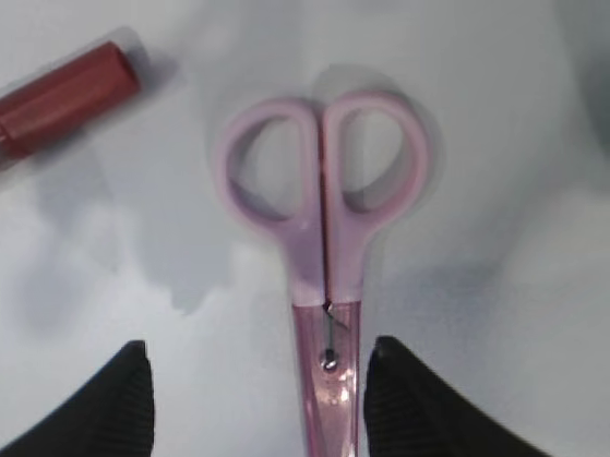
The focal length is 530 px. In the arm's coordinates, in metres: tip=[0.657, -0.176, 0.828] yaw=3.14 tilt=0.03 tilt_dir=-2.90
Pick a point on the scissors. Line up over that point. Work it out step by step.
Scissors: pixel (324, 239)
Going straight down, the gripper lands at: (253, 289)
Offset right in the image ≈ 0.019 m
Offset up in the image ≈ 0.015 m
Image right, in the arm's axes = (cos(yaw), sin(yaw)) = (cos(3.14), sin(3.14)) = (-1.000, 0.002)
Image up, in the arm's axes = (-sin(yaw), cos(yaw)) = (-0.002, -1.000)
Move = offset right × image right + offset up × image up = 0.019 × (-1.000, 0.002) + 0.015 × (-0.002, -1.000) = (-0.019, -0.015) m
Goal = tip + move = (0.657, -0.176) + (-0.019, -0.015) = (0.638, -0.191) m
Distance to move = √((-0.019)² + (-0.015)²) = 0.024 m
Already lined up (within 0.02 m)? 0.024 ≥ 0.02, so no
